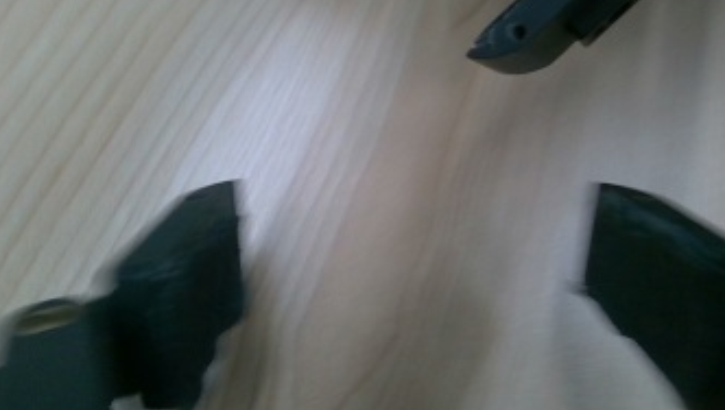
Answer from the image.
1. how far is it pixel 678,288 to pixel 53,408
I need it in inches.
Somewhere around 3.2 in.
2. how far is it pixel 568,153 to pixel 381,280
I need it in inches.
Somewhere around 2.8 in.
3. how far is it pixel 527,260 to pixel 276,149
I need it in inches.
Somewhere around 3.1 in.
